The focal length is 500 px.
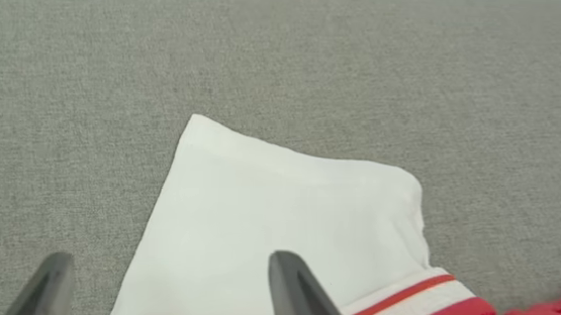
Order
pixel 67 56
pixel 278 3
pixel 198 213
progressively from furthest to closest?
1. pixel 278 3
2. pixel 67 56
3. pixel 198 213

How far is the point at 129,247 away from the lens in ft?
0.635

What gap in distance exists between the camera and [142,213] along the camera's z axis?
0.669 ft

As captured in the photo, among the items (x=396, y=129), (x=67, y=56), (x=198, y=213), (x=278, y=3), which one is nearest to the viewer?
(x=198, y=213)

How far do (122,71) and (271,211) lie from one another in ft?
0.353

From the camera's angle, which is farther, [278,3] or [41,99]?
[278,3]

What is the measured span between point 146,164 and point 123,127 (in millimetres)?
23

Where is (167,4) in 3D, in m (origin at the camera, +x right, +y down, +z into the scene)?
(-0.068, -0.092, 0.299)

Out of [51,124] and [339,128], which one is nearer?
[51,124]

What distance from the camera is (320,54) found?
0.998ft

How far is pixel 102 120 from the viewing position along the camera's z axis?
22.7 centimetres

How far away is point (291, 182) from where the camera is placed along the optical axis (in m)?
0.234

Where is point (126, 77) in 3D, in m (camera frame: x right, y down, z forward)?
(-0.078, -0.042, 0.249)

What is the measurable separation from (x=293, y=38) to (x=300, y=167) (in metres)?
0.101

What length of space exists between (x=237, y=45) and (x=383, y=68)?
0.086 meters

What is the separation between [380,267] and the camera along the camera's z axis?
21.4 centimetres

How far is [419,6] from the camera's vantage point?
368 millimetres

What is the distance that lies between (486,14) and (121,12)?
247 millimetres

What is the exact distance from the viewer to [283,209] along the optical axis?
0.224 meters

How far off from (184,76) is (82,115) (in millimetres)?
59

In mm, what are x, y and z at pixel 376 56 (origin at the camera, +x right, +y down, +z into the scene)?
(54, -59, 318)

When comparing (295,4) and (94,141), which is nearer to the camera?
(94,141)

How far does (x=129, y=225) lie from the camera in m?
0.199
